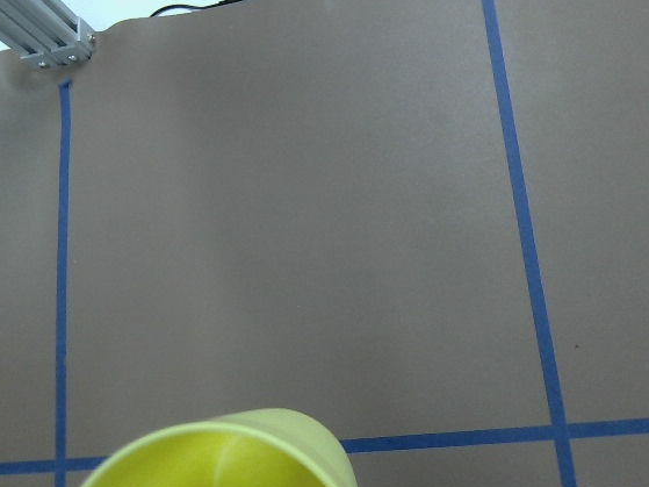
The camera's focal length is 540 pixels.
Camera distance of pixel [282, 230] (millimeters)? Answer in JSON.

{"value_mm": 450}

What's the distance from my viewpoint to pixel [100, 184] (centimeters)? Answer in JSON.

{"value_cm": 49.2}

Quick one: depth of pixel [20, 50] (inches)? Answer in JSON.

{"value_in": 19.7}

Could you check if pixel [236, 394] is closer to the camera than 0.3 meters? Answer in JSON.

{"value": false}

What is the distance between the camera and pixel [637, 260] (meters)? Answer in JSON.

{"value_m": 0.394}

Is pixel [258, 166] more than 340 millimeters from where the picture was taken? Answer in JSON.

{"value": true}

